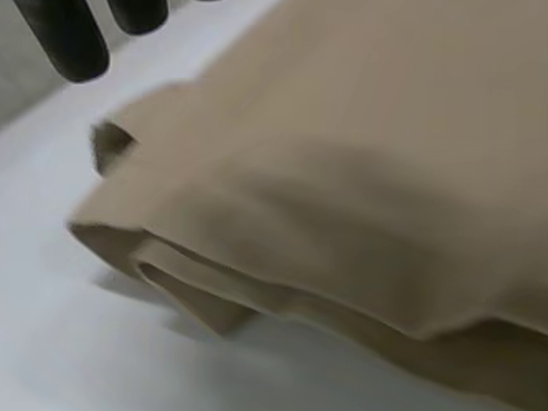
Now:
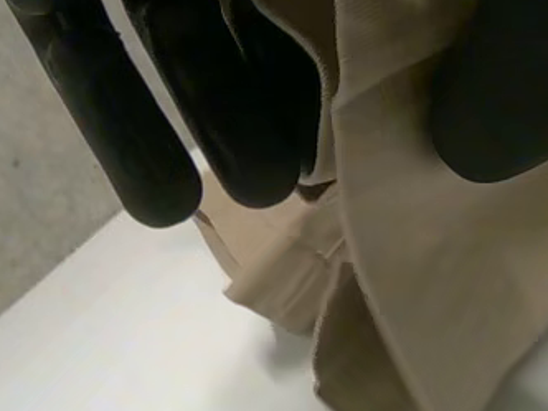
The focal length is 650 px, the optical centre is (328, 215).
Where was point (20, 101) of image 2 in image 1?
out of view
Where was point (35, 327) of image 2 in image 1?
out of view
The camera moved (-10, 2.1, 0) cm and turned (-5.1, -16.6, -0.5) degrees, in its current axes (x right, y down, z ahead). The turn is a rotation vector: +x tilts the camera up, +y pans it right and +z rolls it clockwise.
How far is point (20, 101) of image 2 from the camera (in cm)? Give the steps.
In image 1: out of view, so can't triangulate
Depth by eye ≈ 60.1 cm
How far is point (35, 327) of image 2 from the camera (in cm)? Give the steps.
In image 1: out of view, so can't triangulate
Depth by eye ≈ 53.1 cm
